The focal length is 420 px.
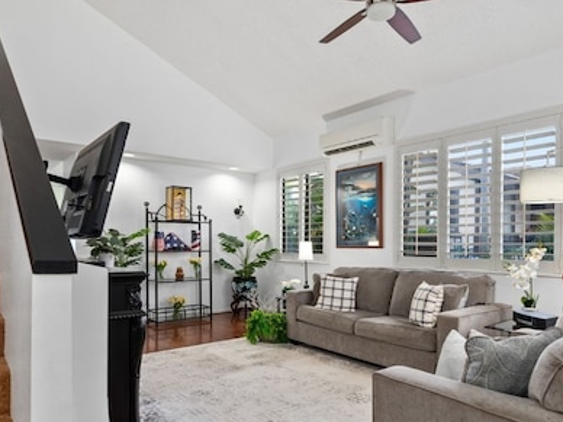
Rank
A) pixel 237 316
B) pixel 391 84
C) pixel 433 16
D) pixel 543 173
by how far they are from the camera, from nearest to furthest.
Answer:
pixel 543 173
pixel 433 16
pixel 391 84
pixel 237 316

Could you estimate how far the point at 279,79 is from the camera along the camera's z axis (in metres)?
5.80

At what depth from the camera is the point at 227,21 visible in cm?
510

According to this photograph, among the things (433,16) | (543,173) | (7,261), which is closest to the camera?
(7,261)

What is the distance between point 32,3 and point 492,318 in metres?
6.23

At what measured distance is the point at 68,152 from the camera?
5.81 metres

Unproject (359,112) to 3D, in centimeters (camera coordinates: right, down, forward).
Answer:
(106, -134, 595)

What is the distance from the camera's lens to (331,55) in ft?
16.3

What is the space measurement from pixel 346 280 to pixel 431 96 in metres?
2.37

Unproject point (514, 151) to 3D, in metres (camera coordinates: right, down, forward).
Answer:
(2.31, -0.58, 4.29)

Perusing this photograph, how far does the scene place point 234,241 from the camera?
7.39 meters

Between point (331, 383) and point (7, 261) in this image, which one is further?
point (331, 383)

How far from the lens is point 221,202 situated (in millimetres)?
7597

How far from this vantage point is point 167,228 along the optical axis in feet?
22.8

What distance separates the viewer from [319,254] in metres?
6.56

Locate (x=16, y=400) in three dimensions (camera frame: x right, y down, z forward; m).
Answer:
(-1.03, 0.74, 1.58)

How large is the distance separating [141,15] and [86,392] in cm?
501

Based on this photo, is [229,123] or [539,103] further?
[229,123]

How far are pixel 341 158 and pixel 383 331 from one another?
2.95m

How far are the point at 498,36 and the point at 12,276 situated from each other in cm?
431

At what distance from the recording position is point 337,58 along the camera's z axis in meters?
4.98

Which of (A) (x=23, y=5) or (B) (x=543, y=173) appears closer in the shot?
(B) (x=543, y=173)

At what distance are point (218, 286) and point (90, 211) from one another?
5.57 m
